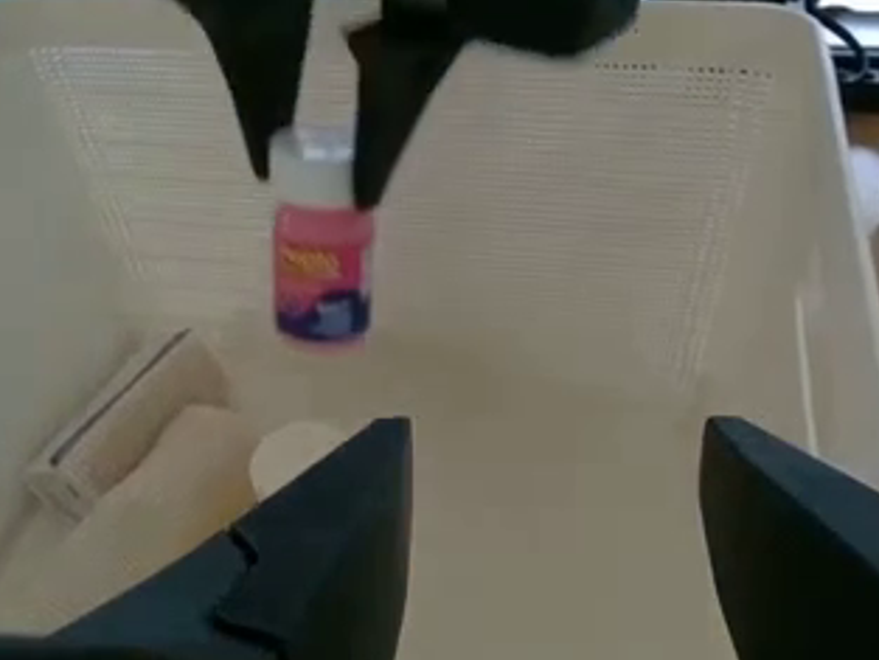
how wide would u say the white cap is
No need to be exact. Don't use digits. Three centimetres.
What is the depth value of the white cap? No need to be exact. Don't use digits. Thirty-one centimetres.
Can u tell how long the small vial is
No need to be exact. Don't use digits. Eight centimetres.
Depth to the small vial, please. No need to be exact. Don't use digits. Thirty-three centimetres.
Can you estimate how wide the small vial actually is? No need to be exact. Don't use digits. Four centimetres.
